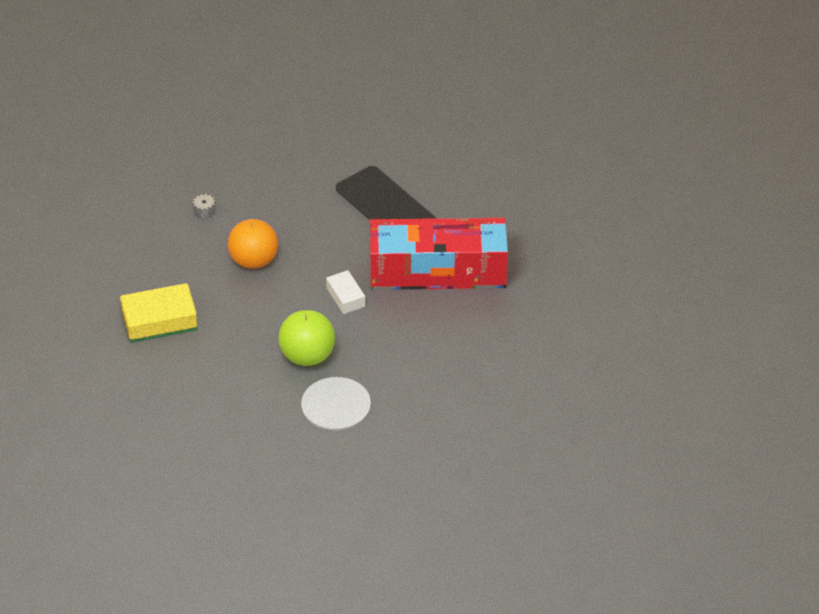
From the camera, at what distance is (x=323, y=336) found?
326.4 cm

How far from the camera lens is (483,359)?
130.57 inches

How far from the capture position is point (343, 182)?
355.7 cm

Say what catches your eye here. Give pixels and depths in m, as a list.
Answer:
- coaster (335, 403): 3.252 m
- box (438, 253): 3.360 m

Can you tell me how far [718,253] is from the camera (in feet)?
11.37

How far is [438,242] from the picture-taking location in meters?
3.37

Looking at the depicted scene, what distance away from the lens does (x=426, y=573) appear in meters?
3.05

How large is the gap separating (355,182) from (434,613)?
0.81 m

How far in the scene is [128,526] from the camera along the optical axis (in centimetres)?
310.5

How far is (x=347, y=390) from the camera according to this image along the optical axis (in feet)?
10.72

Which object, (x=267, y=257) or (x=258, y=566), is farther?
(x=267, y=257)

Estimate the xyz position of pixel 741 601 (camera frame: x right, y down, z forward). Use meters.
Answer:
(0.425, 0.377, 3.023)

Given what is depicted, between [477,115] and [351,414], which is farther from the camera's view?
[477,115]

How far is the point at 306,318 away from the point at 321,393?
0.347 feet

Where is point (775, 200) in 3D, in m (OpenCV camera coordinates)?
(0.549, -0.159, 3.545)

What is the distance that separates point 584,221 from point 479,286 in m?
0.21

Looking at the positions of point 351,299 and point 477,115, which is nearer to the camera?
point 351,299

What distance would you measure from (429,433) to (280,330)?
259mm
